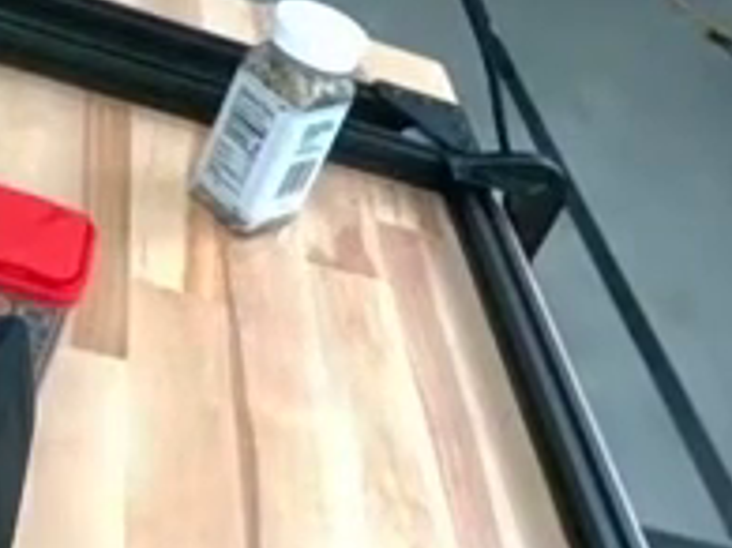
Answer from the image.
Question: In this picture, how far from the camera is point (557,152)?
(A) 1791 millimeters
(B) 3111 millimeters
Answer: (B) 3111 millimeters

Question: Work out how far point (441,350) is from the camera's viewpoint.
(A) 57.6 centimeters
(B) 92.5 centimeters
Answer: (A) 57.6 centimeters

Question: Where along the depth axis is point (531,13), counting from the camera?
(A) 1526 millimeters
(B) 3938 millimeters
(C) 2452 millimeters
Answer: (B) 3938 millimeters

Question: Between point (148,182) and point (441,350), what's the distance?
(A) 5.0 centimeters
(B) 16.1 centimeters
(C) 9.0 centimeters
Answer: (B) 16.1 centimeters

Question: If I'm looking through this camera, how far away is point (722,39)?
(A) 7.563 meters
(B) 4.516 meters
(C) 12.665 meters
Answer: (B) 4.516 meters

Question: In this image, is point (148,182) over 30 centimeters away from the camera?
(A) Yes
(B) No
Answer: (A) Yes

